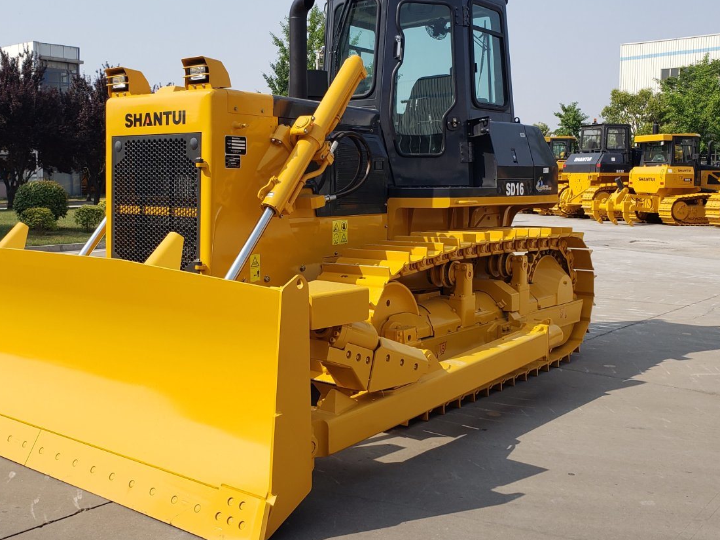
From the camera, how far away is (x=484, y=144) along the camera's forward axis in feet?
21.4

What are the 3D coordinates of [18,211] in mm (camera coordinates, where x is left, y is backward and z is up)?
(8108, -18826, 1389)

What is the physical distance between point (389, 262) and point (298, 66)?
1386 millimetres

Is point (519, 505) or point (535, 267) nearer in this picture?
point (519, 505)

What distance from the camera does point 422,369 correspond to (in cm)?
486

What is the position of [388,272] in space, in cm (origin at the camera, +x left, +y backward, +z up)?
(-17, -503, -2)

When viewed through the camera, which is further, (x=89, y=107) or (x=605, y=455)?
(x=89, y=107)

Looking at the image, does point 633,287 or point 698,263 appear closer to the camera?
point 633,287

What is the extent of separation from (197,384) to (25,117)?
23472 millimetres

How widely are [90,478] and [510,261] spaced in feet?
13.0

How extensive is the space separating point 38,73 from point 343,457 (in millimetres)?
24524

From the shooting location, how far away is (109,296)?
4.20 m

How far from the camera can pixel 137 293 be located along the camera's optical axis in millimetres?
4067

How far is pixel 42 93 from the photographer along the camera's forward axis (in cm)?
2528

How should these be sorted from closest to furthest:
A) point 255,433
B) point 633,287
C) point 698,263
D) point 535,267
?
point 255,433 → point 535,267 → point 633,287 → point 698,263

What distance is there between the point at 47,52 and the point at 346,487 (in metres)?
50.1

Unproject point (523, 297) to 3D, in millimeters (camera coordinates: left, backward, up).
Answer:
(-1313, -6757, -218)

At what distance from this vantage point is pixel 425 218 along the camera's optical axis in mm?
6398

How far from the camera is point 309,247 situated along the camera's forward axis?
532 cm

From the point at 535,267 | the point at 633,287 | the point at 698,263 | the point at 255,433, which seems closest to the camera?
the point at 255,433

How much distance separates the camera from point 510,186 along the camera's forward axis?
6.78 m

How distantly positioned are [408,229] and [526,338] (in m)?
1.20

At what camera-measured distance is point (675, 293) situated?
1210 cm
